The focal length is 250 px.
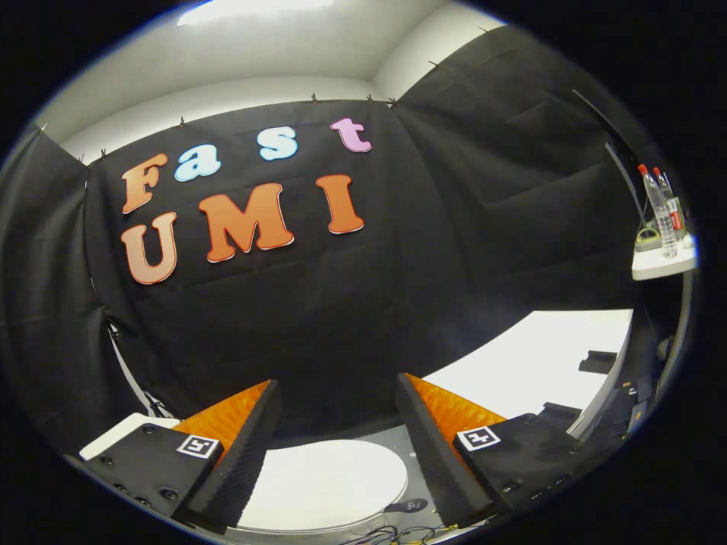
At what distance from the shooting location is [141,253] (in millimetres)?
867

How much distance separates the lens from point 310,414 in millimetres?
1102

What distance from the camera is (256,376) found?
3.379ft

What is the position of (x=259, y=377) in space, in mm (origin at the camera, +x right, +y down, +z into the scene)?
(-498, 588, 1033)

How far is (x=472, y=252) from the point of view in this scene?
1.19m

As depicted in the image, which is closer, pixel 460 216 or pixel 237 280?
pixel 237 280

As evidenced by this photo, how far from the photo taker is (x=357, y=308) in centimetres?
114.7

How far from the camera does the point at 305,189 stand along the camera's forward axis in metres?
1.13

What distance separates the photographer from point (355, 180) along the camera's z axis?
1.22m

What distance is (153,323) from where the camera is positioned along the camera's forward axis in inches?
35.40

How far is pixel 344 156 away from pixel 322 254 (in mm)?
665

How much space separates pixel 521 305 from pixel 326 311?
0.92 meters

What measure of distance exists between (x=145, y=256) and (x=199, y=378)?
0.78m

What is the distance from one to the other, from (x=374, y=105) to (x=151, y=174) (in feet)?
5.08

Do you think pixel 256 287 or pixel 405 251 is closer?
pixel 256 287

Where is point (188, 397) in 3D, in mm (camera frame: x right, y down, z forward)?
(-983, 826, 983)

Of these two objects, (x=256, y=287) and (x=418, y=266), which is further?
(x=418, y=266)

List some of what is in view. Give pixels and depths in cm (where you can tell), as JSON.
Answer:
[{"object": "toilet lid", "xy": [329, 481]}, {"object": "white table", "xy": [549, 356]}, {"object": "black cloth wall", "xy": [314, 303], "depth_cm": 109.5}, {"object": "small white shelf", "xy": [663, 265]}]
